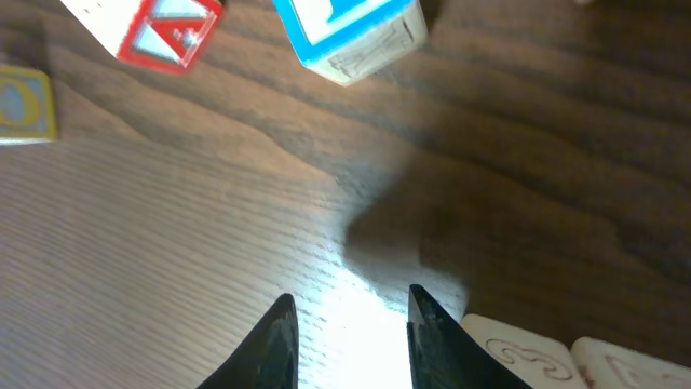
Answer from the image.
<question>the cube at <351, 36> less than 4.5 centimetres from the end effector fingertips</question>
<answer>no</answer>
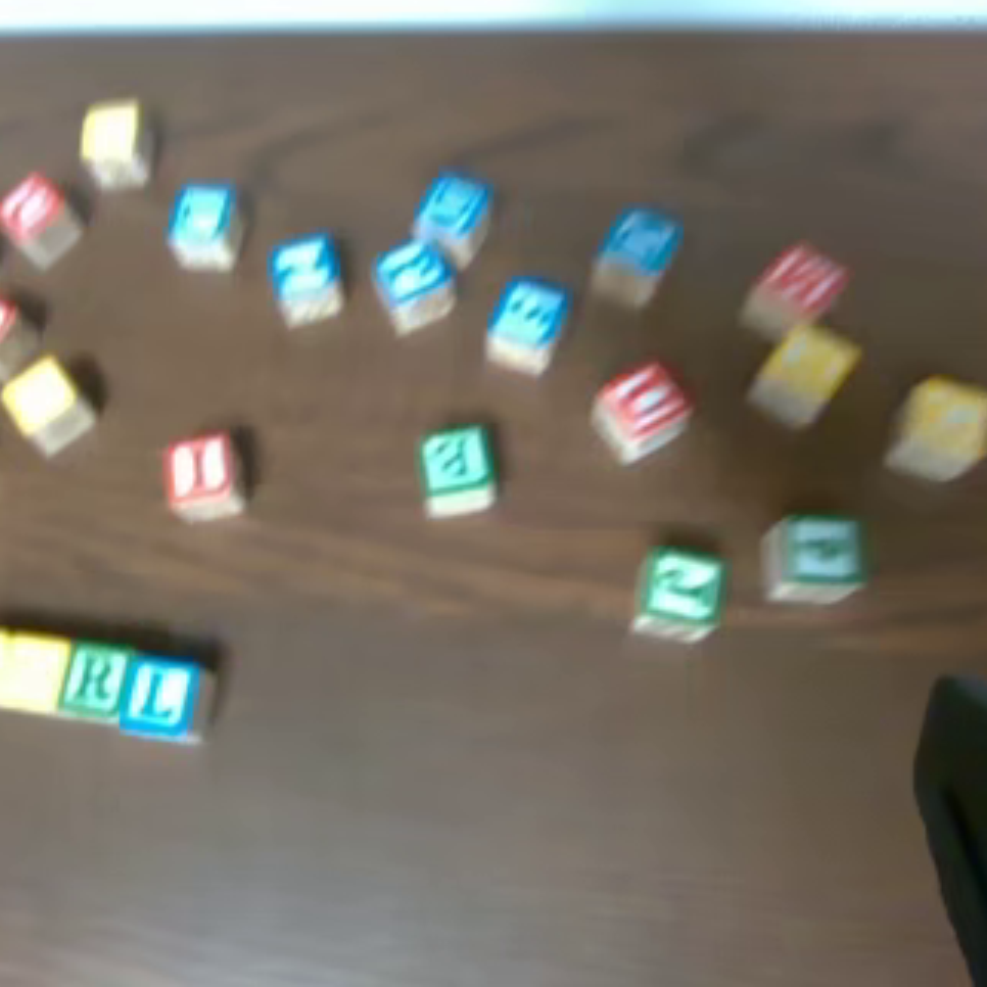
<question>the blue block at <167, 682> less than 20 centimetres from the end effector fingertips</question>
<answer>no</answer>
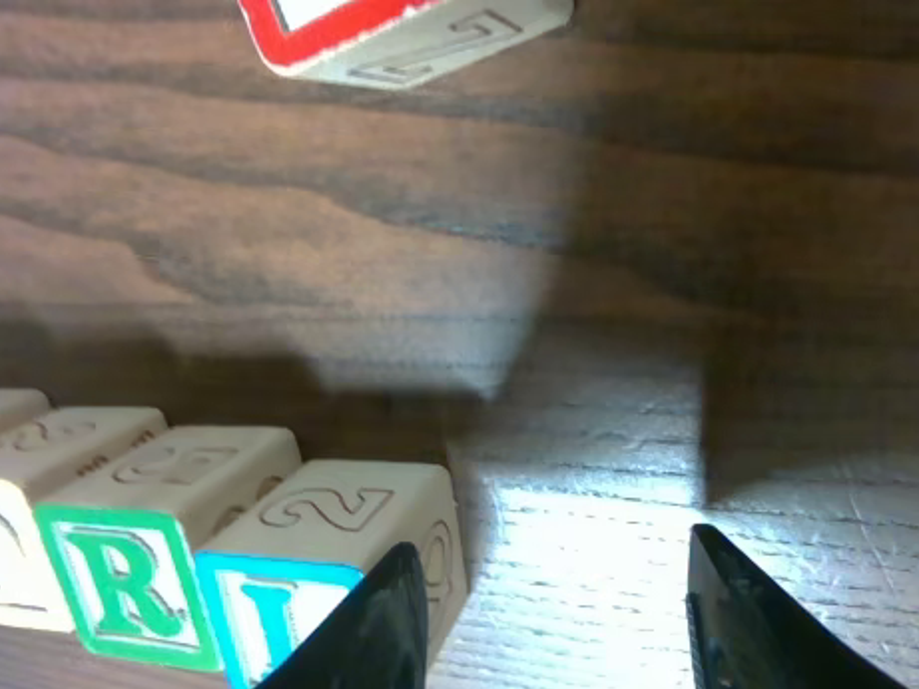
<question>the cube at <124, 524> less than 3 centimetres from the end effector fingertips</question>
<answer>no</answer>
